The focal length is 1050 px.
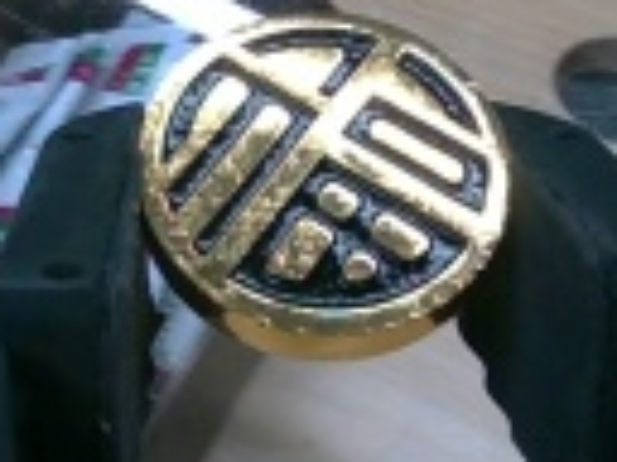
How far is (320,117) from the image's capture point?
0.097 meters

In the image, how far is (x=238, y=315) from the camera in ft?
0.289

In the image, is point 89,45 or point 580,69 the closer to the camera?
point 89,45

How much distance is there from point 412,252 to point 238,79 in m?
0.025

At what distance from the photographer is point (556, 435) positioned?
8.3cm

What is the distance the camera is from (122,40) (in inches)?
11.77

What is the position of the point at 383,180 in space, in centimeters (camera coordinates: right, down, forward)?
(0.6, -0.5, 9.4)

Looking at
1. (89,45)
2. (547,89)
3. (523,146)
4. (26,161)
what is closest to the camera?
(523,146)

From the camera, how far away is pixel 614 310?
0.074 meters

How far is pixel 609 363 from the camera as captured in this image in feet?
0.247

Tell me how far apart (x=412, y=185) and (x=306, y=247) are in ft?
0.036

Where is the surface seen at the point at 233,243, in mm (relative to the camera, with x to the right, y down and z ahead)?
(-7, 1, 91)

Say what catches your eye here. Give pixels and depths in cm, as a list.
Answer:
- round gold-and-black knob (320, 185): 9.4 cm

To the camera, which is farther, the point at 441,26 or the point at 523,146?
the point at 441,26

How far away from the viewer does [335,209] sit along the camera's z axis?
3.65 inches

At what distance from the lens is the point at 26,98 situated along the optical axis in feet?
0.912

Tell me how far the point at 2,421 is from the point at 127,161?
0.110 ft

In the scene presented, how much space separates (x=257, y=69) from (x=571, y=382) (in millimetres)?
41
